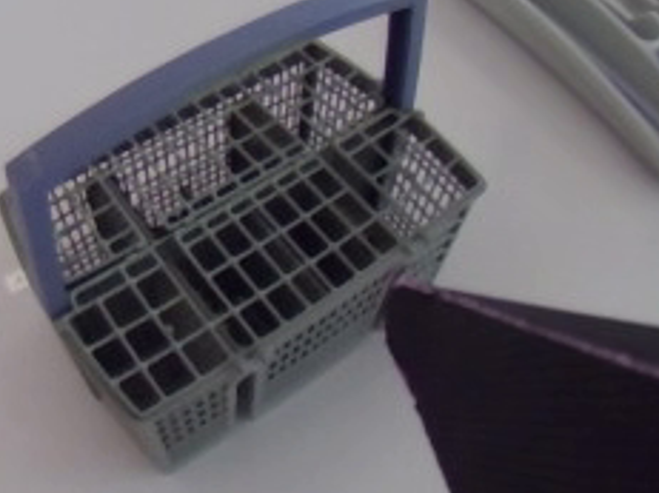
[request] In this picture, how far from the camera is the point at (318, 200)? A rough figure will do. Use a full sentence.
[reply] The point at (318, 200) sits 13 inches from the camera.
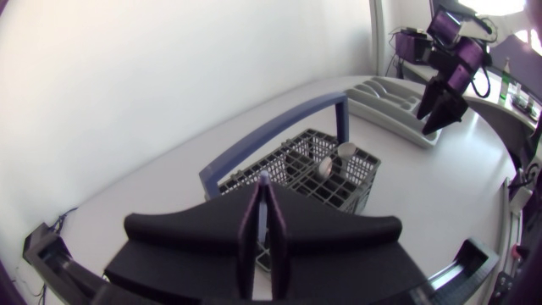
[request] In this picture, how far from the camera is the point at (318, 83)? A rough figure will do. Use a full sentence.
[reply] The point at (318, 83) sits 33 inches from the camera.
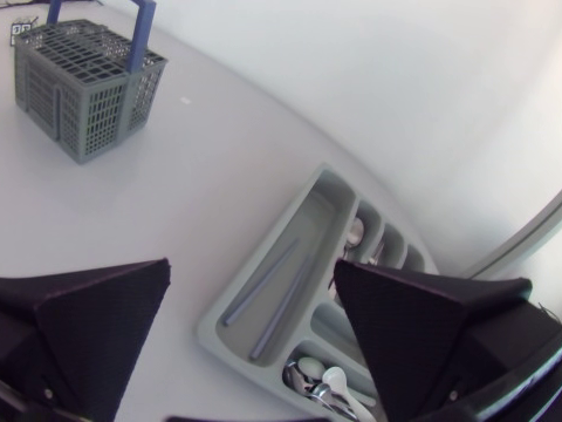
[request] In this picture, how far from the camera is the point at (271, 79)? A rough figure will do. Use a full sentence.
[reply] The point at (271, 79) sits 26 inches from the camera.
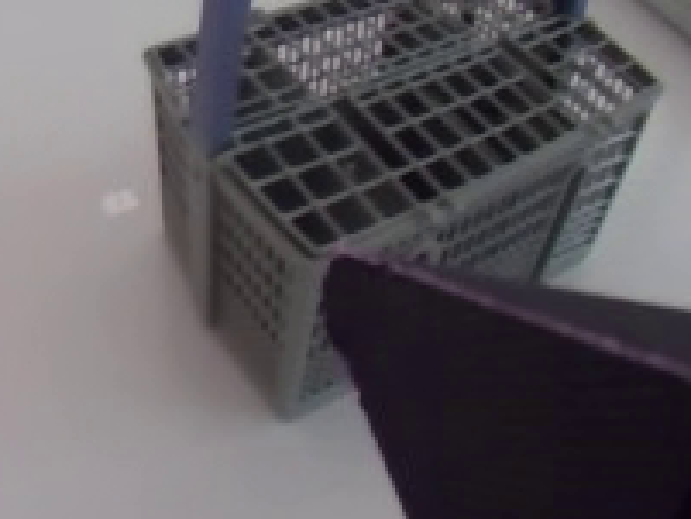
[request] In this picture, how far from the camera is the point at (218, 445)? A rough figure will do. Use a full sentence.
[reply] The point at (218, 445) sits 14 inches from the camera.
